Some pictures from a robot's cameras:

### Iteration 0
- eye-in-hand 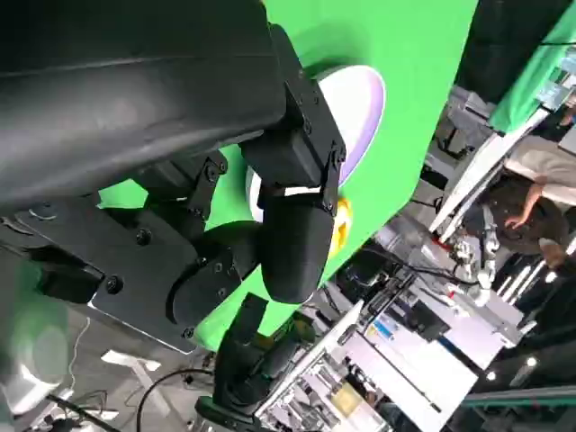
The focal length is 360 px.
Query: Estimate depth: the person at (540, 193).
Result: Depth: 8.4ft.

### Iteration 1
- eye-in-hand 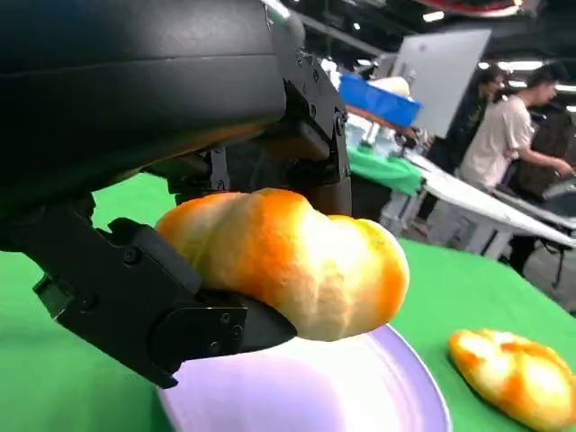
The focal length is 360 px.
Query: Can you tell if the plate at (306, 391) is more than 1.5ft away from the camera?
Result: no
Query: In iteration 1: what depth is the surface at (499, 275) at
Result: That's 2.2ft.
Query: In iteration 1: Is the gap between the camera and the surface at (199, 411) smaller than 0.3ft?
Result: no
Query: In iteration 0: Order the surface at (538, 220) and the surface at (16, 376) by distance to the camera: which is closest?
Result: The surface at (16, 376), I think.
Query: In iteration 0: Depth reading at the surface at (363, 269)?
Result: It's 9.6ft away.
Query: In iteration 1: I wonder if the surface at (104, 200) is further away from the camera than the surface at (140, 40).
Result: yes
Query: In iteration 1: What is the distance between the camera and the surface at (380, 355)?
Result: Roughly 0.9ft from the viewpoint.
